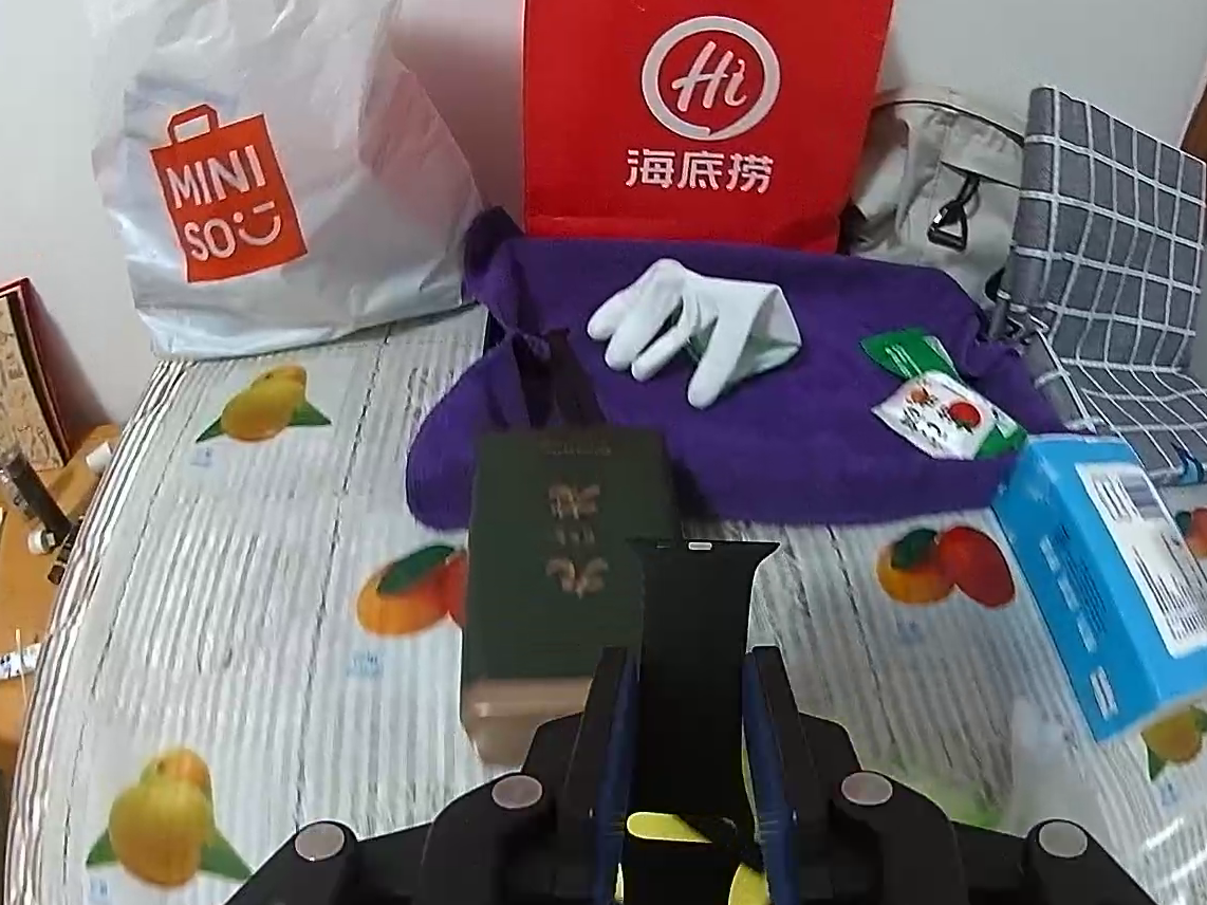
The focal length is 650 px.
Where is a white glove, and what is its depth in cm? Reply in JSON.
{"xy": [741, 328], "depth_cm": 34.3}
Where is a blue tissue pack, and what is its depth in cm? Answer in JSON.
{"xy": [1134, 619], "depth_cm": 24.1}
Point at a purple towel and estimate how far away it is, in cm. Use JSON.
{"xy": [794, 447], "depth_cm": 30.6}
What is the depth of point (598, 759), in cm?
8.2
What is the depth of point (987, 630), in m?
0.30
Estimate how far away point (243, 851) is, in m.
0.18
